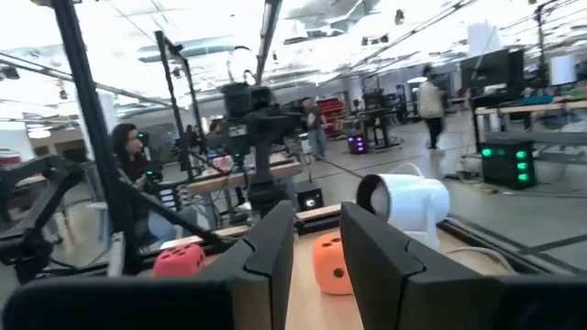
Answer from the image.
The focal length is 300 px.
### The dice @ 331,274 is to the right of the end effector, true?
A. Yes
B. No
A.

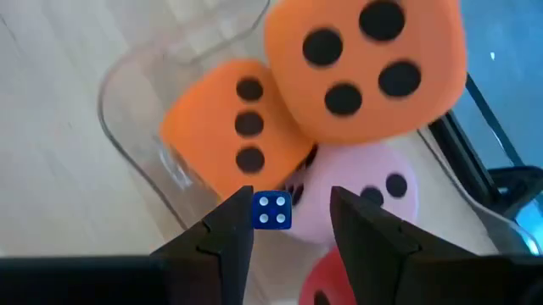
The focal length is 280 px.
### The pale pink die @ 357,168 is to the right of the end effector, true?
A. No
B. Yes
B.

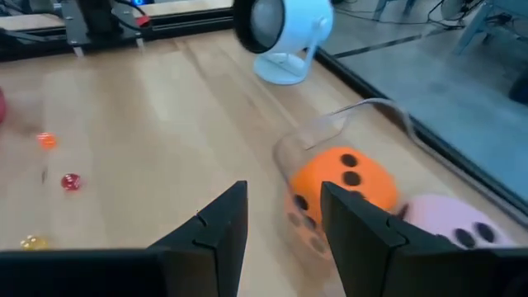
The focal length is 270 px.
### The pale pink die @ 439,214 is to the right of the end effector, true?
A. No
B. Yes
B.

